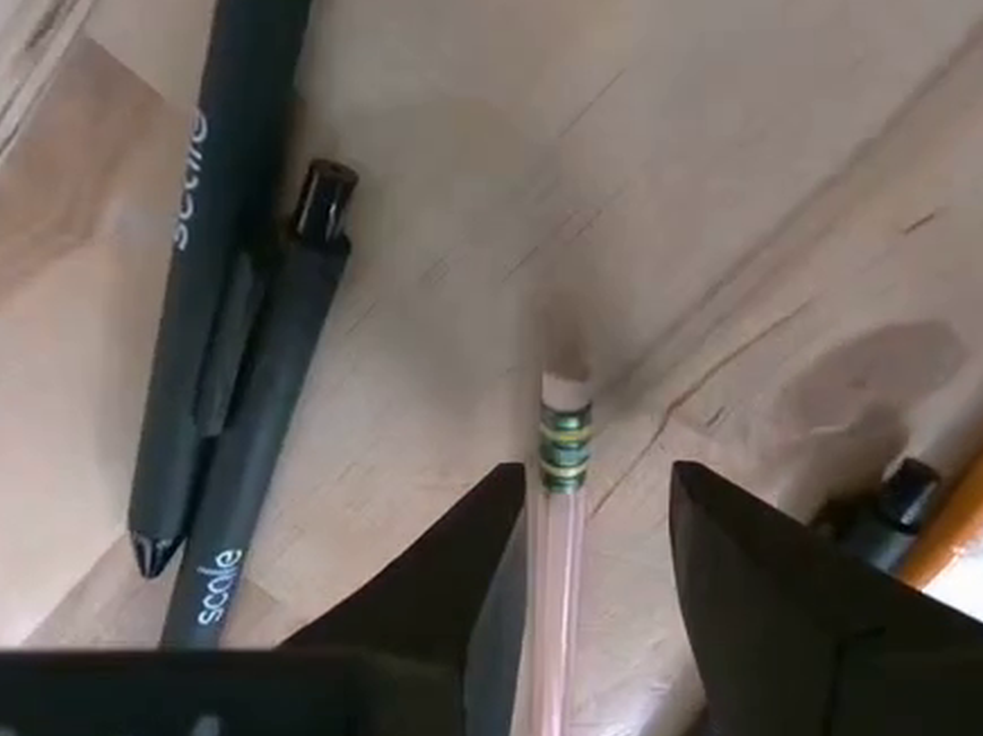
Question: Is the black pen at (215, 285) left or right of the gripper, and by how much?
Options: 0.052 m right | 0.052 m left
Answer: 0.052 m left

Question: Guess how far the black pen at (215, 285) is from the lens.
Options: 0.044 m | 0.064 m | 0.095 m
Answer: 0.095 m

